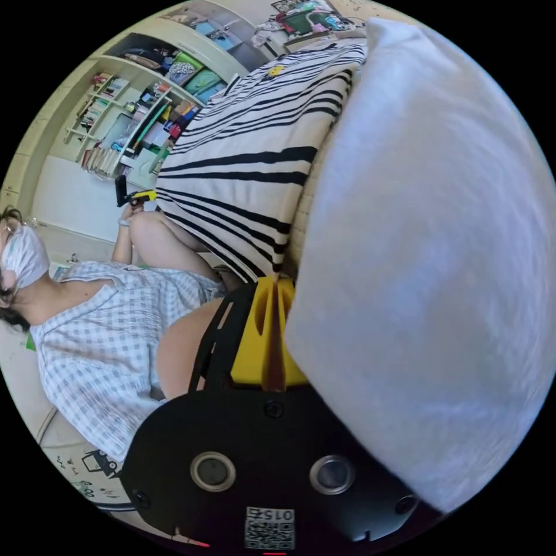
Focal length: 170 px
Let me know whether the surface at 220,359 is farther from the camera than 1.3in. Answer yes or no. Yes.
Distance of the surface at 215,362 relative to the surface at 249,343? Best guess: 0.7in.
What depth does the camera see the surface at 215,362 at? The depth is 2.4in.
How far is the surface at 308,398 from me, looking through this camera? About 1.8in from the camera.
